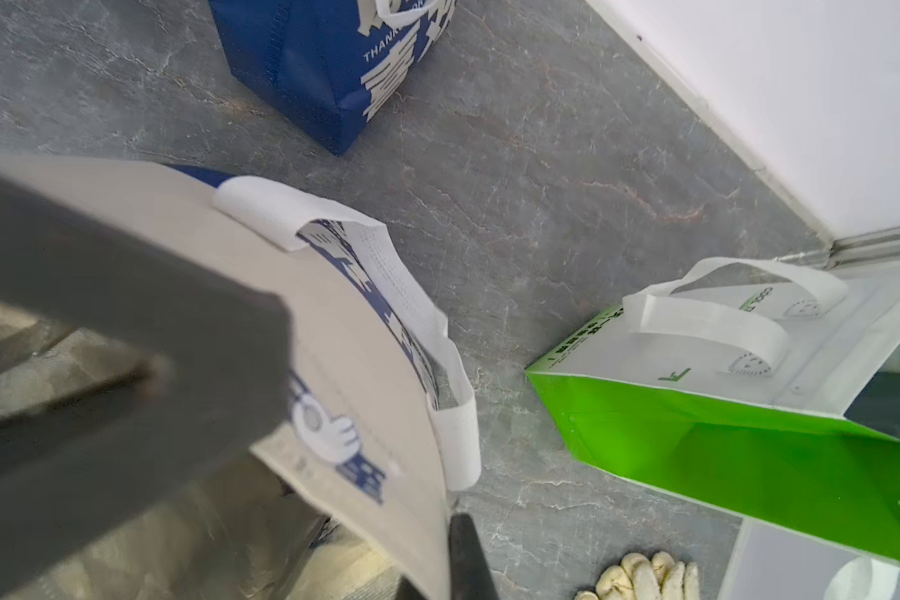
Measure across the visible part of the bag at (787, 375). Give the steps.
Physical size ~ 13.9 cm
Edge pixels: (744, 514), (820, 271)
Size in pixels = sqrt((820 - 744)**2 + (514 - 271)**2) = 255 px
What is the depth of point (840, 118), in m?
0.48
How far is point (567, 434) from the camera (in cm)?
41.1
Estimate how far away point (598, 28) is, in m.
0.52
